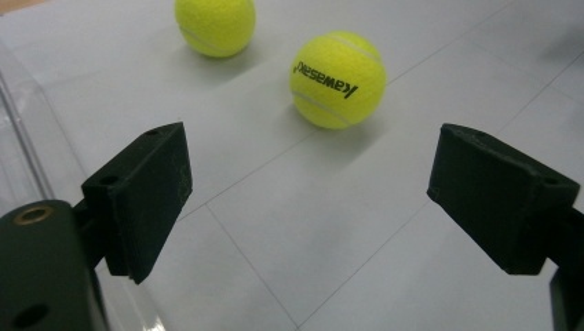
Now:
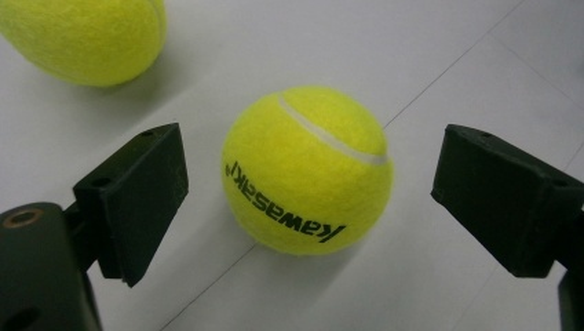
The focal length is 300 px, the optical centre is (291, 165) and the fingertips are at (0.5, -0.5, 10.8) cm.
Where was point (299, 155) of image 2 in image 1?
[333, 48]
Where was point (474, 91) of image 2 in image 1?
[452, 68]
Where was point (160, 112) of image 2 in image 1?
[246, 74]
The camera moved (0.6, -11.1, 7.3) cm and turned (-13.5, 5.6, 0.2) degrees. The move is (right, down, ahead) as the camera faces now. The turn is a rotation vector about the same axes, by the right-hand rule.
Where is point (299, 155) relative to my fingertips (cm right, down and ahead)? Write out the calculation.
Same point in image 1: (333, 48)
Lens distortion: small
Without the rotation = (333, 48) rotated by (13.5, -5.6, -0.2) degrees = (306, -42)
Disparity in y = -42 − 155 = -197 px
Pixels from centre = -42 − 165 = -207 px
Depth = (focal length × move down − pixels from centre × move ahead) ÷ disparity = (300 × (-11.1) − (-207) × 7.3) ÷ (-197) = (-3330 − (-1511.1)) ÷ (-197) = -1818.9 ÷ (-197) = 9.2 cm
Right of the camera = (x − centre x) × depth ÷ focal length = (299 − 291) × 9.2 ÷ 300 = 0.2 cm
Down from the camera = (y − centre y) × depth ÷ focal length = (155 − 165) × 9.2 ÷ 300 = -0.3 cm
Offset = (right, down, depth) − fingertips = (0.2, -0.3, 9.2) − (0.5, -0.5, 10.8) = (-0.3, 0.2, -1.6) cm
Between the fingers? yes
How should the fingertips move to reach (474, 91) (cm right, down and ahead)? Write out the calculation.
Same point in image 1: (452, 68)
Lens distortion: small
Without the rotation = (452, 68) rotated by (13.5, -5.6, -0.2) degrees = (431, -11)
Disparity in y = -11 − 91 = -102 px
Pixels from centre = -11 − 165 = -176 px
Depth = (focal length × move down − pixels from centre × move ahead) ÷ disparity = (300 × (-11.1) − (-176) × 7.3) ÷ (-102) = (-3330 − (-1284.8)) ÷ (-102) = -2045.2 ÷ (-102) = 20.1 cm
Right of the camera = (x − centre x) × depth ÷ focal length = (474 − 291) × 20.1 ÷ 300 = 12.3 cm
Down from the camera = (y − centre y) × depth ÷ focal length = (91 − 165) × 20.1 ÷ 300 = -5.0 cm
Offset = (right, down, depth) − fingertips = (12.3, -5.0, 20.1) − (0.5, -0.5, 10.8) = (11.8, -4.5, 9.3) cm
Between the fingers? no
